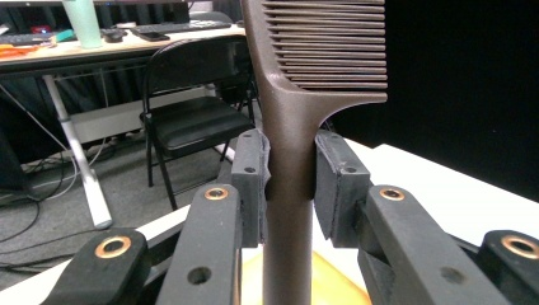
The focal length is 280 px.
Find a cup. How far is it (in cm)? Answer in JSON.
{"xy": [88, 33], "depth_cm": 88.3}
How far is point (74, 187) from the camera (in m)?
1.452
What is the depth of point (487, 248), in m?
0.061
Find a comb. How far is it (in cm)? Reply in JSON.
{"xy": [317, 41], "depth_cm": 9.9}
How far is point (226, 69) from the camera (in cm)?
107.1
